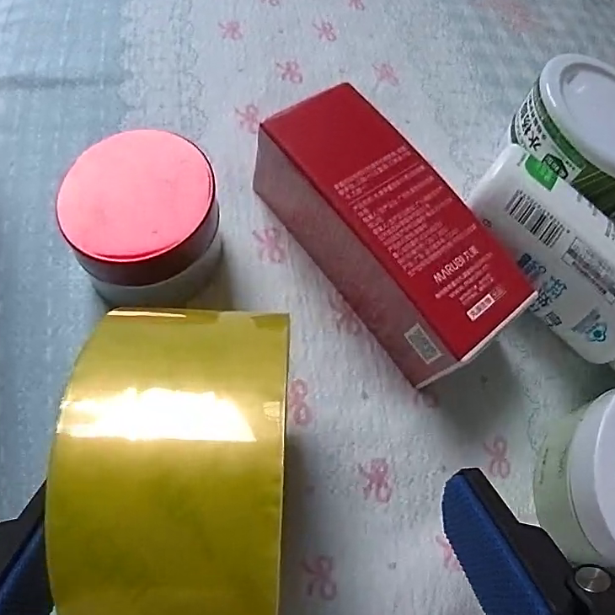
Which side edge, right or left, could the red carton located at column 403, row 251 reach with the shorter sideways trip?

right

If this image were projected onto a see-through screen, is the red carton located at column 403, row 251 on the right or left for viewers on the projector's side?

right

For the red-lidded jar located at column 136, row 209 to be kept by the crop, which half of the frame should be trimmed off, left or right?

right

